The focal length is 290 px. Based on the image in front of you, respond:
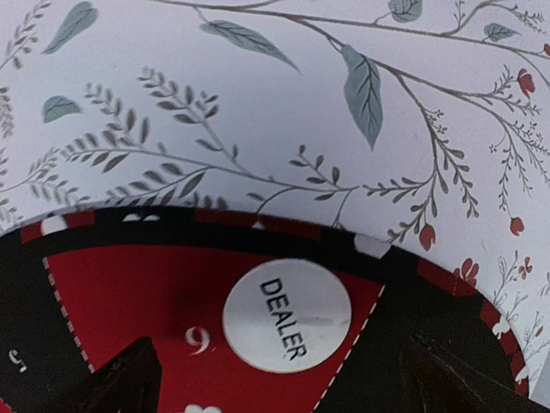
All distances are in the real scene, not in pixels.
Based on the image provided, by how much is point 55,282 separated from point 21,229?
0.095 feet

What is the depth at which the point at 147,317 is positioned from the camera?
0.10m

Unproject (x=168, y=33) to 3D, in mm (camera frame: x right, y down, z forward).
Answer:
(-42, -65, 94)

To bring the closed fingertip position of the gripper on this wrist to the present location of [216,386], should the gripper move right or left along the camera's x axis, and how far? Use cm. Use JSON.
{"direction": "left", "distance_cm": 2.7}

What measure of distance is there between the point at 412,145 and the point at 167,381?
0.14m

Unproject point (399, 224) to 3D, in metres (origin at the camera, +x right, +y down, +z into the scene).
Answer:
(0.047, 0.007, 0.105)

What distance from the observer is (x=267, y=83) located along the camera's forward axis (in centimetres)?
9.8

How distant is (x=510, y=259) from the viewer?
4.36 inches

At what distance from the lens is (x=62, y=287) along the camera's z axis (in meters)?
0.10

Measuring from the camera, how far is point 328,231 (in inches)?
4.01

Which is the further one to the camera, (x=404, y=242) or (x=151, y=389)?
(x=404, y=242)

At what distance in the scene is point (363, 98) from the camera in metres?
0.10

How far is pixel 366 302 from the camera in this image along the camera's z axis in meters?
0.10

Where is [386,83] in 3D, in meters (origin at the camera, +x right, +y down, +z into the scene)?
(0.042, -0.047, 0.100)

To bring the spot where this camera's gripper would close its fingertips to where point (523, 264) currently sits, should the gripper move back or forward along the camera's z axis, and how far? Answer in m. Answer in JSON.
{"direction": "forward", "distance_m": 0.018}

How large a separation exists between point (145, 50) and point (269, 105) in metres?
0.05

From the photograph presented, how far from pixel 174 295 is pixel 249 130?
66 millimetres

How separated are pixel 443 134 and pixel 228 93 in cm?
8.5

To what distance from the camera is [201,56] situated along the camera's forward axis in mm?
96

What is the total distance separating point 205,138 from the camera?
9.9 centimetres

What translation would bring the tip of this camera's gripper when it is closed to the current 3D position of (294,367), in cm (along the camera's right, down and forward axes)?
(0.6, 1.3, 1.2)

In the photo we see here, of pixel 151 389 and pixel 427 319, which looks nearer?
pixel 151 389

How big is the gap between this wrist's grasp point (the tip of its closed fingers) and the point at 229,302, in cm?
2.6

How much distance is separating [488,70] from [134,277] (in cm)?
17.8
